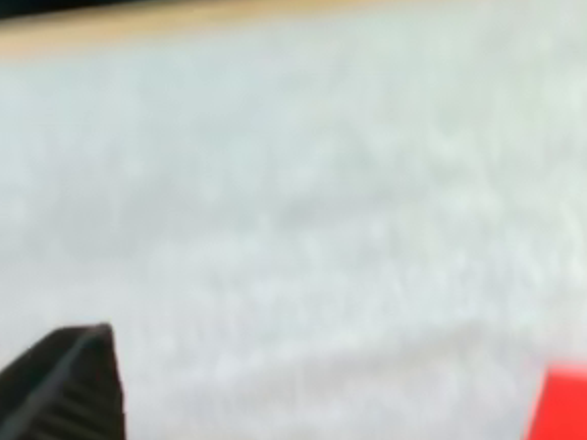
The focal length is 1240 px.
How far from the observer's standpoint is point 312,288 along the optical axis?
53.8cm

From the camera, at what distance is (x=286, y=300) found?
1.760 ft

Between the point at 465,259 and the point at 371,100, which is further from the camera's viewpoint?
the point at 371,100

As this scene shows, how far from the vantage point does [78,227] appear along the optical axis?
61.7 centimetres

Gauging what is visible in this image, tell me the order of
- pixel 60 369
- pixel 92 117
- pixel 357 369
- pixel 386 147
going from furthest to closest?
pixel 92 117 > pixel 386 147 > pixel 357 369 > pixel 60 369

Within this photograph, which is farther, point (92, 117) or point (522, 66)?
point (92, 117)

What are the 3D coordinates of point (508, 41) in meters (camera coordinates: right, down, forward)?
(0.115, -0.096, 0.656)

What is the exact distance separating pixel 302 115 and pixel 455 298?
0.574ft

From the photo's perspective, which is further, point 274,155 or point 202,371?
point 274,155

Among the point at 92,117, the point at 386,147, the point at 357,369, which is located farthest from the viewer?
the point at 92,117

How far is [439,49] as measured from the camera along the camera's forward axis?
0.668 meters

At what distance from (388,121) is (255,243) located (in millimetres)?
103

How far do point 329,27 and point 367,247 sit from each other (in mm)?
207

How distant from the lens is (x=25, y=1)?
34.76 inches

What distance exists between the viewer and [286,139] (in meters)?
0.633

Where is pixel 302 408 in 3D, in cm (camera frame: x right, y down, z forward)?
(0.4, 7.2, 48.4)

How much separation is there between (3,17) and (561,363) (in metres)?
0.553

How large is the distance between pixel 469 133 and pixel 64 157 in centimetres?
21.9

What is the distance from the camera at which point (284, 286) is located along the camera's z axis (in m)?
0.544

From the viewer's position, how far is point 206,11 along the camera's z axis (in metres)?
0.768

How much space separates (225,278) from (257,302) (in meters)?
0.026

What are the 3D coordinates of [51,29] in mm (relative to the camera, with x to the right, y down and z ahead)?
(-152, -121, 796)

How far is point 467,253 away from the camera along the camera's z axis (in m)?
0.530
